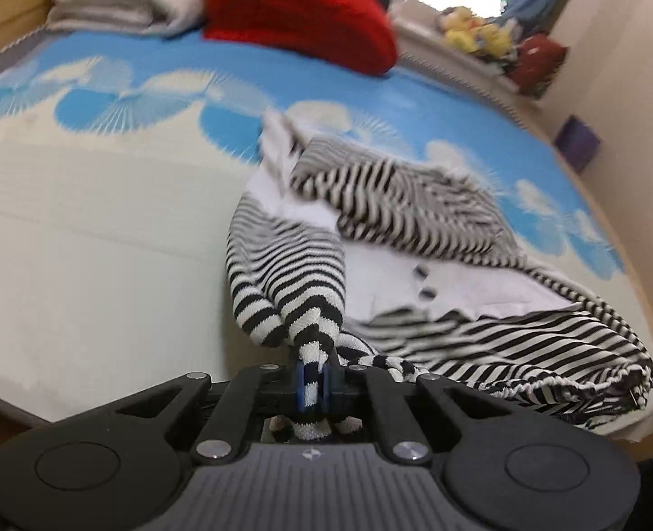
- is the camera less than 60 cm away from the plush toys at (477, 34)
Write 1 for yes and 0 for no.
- 0
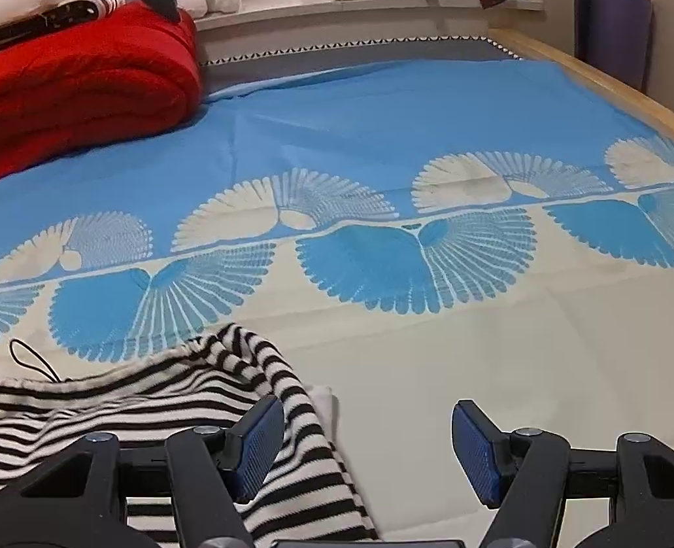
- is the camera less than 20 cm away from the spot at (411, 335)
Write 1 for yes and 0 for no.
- 0
